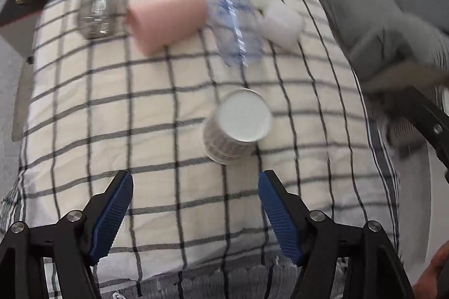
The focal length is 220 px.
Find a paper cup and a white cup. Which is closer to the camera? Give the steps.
Paper cup: at (236, 123), depth ≈ 18.9 cm
White cup: at (282, 23), depth ≈ 27.7 cm
Depths: 18.9 < 27.7
Closer to the camera: paper cup
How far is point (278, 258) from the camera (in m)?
0.245
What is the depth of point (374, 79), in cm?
52.3
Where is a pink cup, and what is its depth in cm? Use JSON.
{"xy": [166, 23], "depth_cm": 25.9}
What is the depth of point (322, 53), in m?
0.333
